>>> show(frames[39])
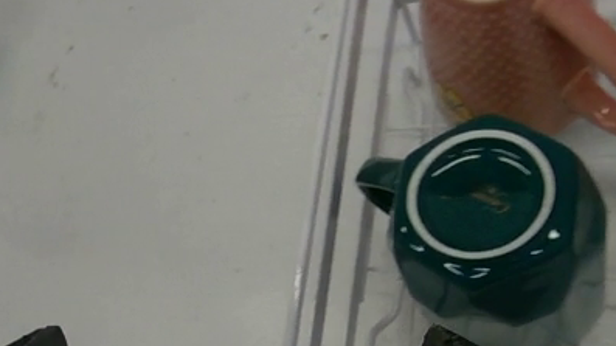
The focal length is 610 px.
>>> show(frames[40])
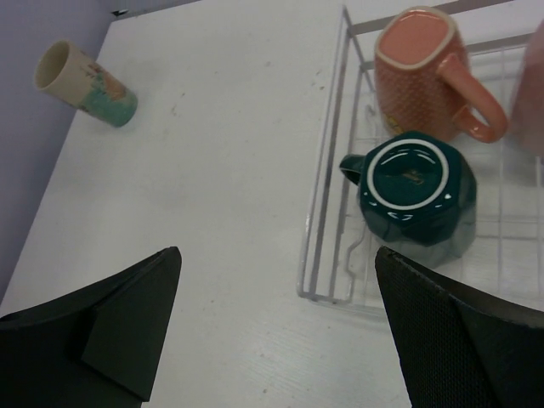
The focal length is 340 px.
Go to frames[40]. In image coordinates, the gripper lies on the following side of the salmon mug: left.
